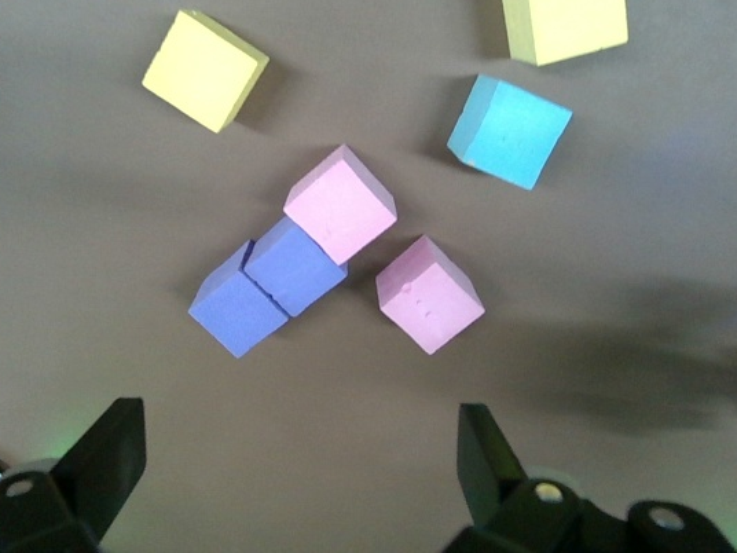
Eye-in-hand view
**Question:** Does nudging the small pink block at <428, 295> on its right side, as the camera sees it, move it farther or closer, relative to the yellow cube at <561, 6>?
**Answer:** farther

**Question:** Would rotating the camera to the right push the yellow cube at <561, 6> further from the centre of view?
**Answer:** no

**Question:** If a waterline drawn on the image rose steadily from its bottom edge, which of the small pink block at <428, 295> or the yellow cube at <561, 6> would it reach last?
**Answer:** the yellow cube

